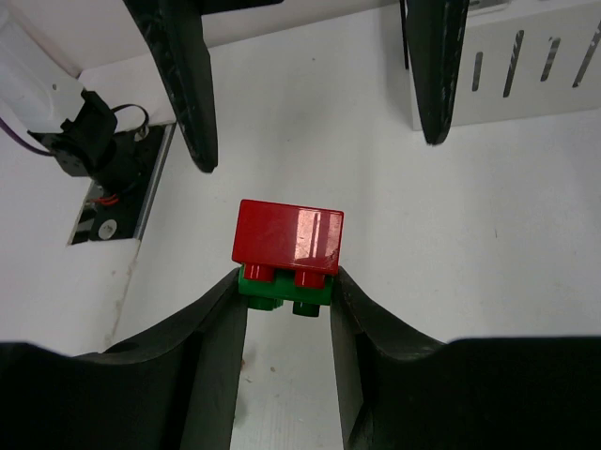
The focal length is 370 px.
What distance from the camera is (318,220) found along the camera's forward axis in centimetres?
11.3

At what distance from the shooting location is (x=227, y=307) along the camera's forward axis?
0.11 metres

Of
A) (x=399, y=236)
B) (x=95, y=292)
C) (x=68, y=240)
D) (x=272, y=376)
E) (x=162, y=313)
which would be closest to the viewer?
(x=272, y=376)

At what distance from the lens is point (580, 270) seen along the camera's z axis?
1.051ft

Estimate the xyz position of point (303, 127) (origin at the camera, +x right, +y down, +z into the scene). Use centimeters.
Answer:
(0.2, -13.5, 49.8)

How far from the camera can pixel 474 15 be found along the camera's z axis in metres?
0.32

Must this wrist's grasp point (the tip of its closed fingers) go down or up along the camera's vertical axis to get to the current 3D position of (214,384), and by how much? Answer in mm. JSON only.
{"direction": "down", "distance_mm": 19}

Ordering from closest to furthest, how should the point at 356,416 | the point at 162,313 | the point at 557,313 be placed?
the point at 356,416 < the point at 557,313 < the point at 162,313

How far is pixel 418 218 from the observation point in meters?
0.39

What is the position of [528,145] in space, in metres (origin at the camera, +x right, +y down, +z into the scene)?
(0.238, -0.087, 0.388)

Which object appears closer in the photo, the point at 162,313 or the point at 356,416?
the point at 356,416

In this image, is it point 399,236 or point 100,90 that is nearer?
point 399,236

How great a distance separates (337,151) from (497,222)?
19.9 cm

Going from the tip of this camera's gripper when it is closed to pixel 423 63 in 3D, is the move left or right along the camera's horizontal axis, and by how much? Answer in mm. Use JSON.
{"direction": "right", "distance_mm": 47}

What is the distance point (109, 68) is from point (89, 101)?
35.6 cm

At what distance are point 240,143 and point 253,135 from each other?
21 millimetres

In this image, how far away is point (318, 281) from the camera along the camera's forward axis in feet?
0.37

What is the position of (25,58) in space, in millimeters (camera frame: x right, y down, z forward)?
(-270, -165, 358)

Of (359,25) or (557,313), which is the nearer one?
(557,313)

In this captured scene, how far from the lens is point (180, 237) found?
0.47 m

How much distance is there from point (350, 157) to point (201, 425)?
0.40 metres

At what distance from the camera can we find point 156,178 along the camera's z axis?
1.767 ft

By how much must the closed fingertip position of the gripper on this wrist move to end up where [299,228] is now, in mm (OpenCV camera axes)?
(4, -19, -36)

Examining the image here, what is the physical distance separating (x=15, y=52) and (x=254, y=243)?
391mm

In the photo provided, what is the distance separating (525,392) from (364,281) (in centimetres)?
34.9

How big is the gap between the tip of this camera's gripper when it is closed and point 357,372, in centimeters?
7.8

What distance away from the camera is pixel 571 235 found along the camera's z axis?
335 millimetres
